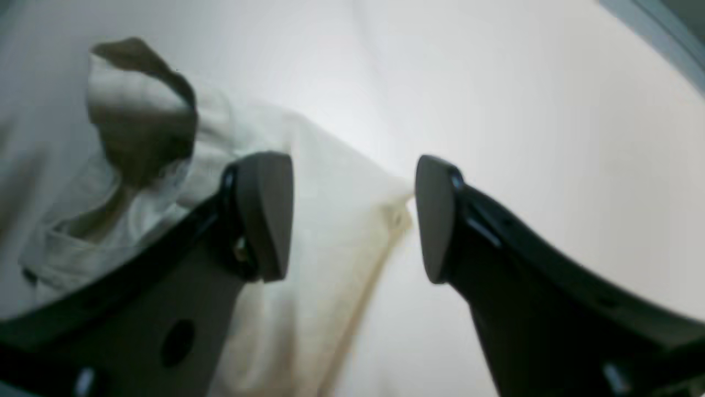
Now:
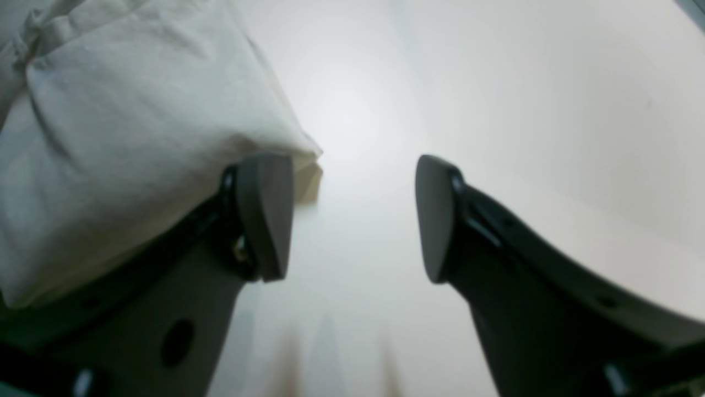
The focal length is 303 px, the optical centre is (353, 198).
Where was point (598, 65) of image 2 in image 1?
[570, 131]
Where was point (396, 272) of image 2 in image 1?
[376, 342]
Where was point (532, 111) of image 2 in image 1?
[508, 177]
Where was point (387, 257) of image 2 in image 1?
[368, 327]
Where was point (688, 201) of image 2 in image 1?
[657, 266]
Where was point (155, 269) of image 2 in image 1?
on the gripper
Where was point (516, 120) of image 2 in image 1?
[493, 186]
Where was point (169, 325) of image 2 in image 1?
on the gripper
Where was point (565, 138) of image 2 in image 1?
[540, 204]
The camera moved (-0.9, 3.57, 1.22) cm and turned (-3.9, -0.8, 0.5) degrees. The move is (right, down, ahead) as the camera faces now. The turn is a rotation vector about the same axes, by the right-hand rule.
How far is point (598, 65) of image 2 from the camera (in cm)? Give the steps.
Match in image 1: (570, 131)
Lens distortion: small
Corrected for the turn = (570, 131) rotated by (3.9, 0.8, -0.5) degrees = (580, 106)
Parallax in y = 106 - 65 = 41 px
Pixels from centre = 106 - 198 = -92 px
Depth = (focal length × move down - pixels from centre × move ahead) / parallax = (303 × 3.57 - (-92) × 1.22) / 41 = (1081.71 - (-112.24)) / 41 = 1193.95 / 41 = 29.1 cm
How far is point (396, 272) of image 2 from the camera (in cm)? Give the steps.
Match in image 1: (376, 342)
Lens distortion: small
Corrected for the turn = (376, 342) rotated by (3.9, 0.8, -0.5) degrees = (381, 317)
Parallax in y = 317 - 272 = 45 px
Pixels from centre = 317 - 198 = 119 px
Depth = (focal length × move down - pixels from centre × move ahead) / parallax = (303 × 3.57 - 119 × 1.22) / 45 = (1081.71 - 145.18) / 45 = 936.53 / 45 = 20.8 cm
